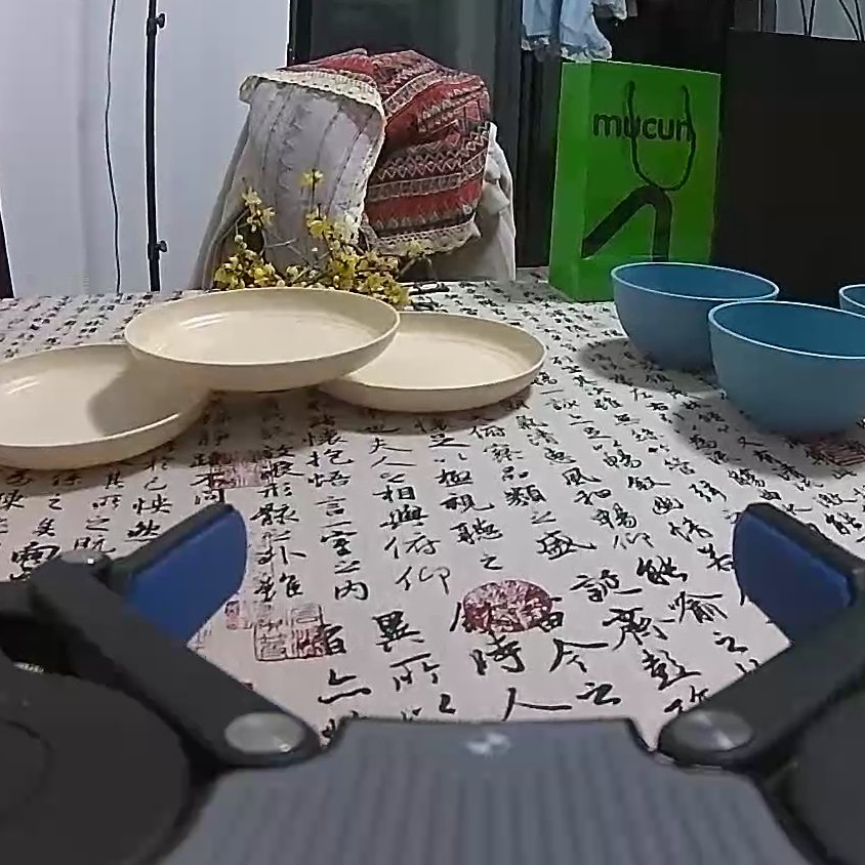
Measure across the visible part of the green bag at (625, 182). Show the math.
True span ≈ 20.0 cm
Edge pixels: (554, 179), (717, 188)
Span in pixels = √((717 - 554)² + (188 - 179)²) = 163 px
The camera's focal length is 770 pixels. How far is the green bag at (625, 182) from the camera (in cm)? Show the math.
Depth = focal length × true span / span in pixels = 770 × 20.0 / 163 = 94.5 cm
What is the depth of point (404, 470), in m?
0.461
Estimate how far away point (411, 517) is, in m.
0.407
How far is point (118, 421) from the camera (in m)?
0.493
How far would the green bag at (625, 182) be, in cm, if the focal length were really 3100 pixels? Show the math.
Depth = focal length × true span / span in pixels = 3100 × 20.0 / 163 = 380.4 cm
